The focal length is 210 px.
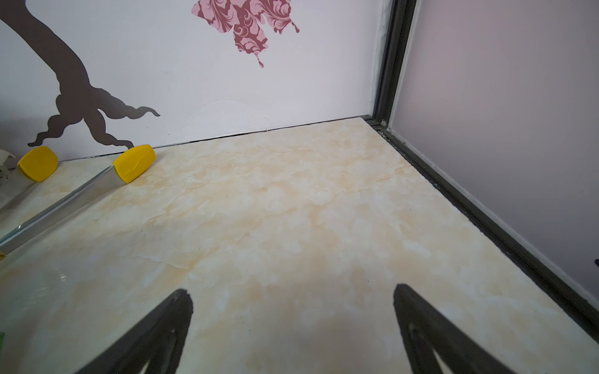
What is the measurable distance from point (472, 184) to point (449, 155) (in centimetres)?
6.1

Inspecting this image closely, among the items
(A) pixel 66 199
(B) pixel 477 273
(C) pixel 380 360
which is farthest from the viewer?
(A) pixel 66 199

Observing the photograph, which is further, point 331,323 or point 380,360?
point 331,323

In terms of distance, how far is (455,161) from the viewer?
36.0 centimetres

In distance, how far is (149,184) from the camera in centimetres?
34.4

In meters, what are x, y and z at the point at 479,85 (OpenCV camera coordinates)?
(0.273, -0.130, 0.306)

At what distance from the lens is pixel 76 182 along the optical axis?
14.32 inches

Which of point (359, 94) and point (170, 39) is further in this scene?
point (359, 94)

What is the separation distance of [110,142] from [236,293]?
1.514 feet

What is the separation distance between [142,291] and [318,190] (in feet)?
0.758

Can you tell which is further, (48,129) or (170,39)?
(48,129)

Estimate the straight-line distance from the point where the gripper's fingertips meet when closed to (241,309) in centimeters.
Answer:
12.2

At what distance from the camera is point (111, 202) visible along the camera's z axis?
31.7cm

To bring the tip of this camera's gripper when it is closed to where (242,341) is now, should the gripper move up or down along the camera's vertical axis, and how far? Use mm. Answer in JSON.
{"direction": "down", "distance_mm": 73}

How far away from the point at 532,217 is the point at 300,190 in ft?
0.962

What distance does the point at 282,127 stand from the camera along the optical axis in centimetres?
51.2

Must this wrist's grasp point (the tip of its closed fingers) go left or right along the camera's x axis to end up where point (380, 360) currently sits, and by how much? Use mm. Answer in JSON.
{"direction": "right", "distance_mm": 65}

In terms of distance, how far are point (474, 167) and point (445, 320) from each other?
352 mm

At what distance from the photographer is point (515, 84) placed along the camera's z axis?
0.261 meters

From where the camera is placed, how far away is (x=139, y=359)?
2.61 inches

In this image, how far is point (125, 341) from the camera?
0.217 feet

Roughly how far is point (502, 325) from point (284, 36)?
1.598 feet

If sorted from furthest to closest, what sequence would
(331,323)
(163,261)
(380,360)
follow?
(163,261)
(331,323)
(380,360)

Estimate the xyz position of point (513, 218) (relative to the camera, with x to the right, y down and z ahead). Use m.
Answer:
(0.298, 0.047, 0.283)

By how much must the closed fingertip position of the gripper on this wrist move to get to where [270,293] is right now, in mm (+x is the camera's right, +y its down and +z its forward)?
(-22, 50, 105)

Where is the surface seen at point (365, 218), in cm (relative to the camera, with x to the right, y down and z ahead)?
(9.1, 4.3, 26.3)

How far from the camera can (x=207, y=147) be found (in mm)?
427
